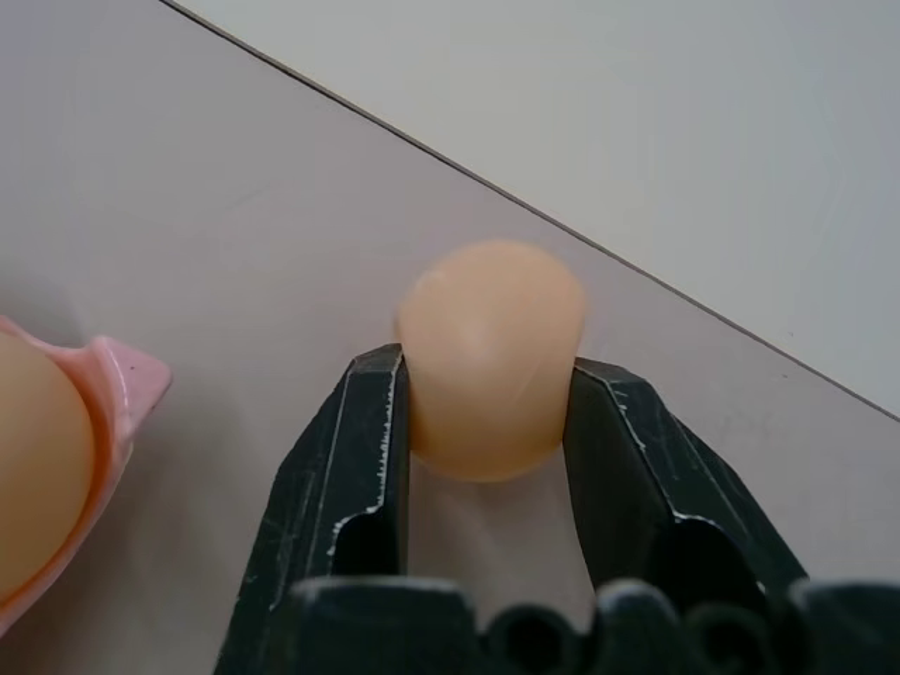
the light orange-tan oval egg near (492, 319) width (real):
26 mm
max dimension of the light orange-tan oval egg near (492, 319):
42 mm
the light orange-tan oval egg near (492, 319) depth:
86 mm
